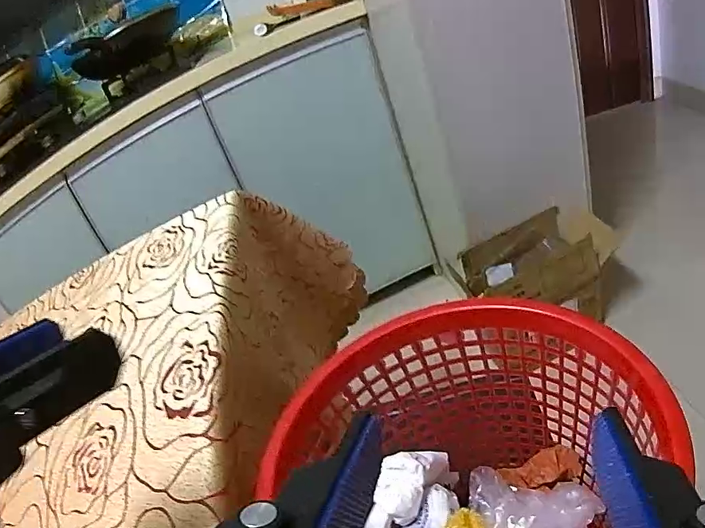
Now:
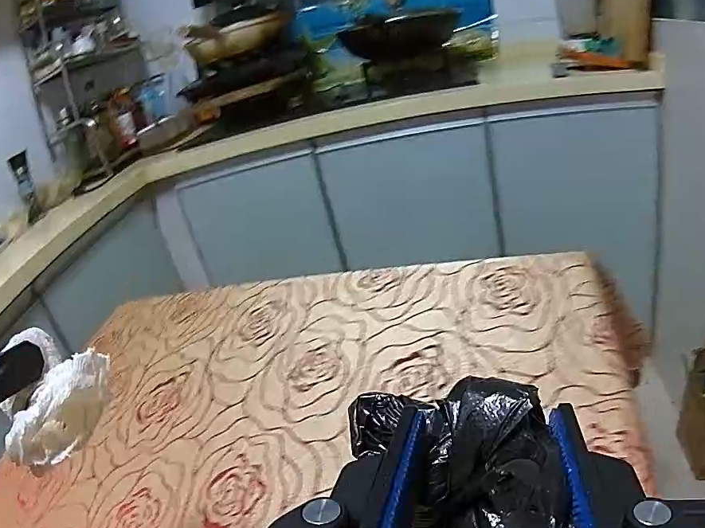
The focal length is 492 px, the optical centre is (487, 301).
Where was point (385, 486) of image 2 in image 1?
on the gripper
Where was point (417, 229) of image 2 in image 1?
hidden
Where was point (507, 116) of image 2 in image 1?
[220, 90]
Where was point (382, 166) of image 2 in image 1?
[125, 174]
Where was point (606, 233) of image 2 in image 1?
[350, 169]
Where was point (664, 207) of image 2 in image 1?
[400, 126]
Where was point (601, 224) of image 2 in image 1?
[342, 161]
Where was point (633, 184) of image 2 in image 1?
[362, 113]
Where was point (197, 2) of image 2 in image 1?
out of view
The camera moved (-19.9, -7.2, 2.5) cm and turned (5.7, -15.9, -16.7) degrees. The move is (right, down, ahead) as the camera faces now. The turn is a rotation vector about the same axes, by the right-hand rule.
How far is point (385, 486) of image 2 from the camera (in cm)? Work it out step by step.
Match in image 1: it moves with the camera, so can't triangulate
Depth by eye ≈ 8.4 cm
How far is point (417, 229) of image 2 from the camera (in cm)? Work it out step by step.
Match in image 1: hidden, so can't triangulate
Depth by eye ≈ 105.8 cm
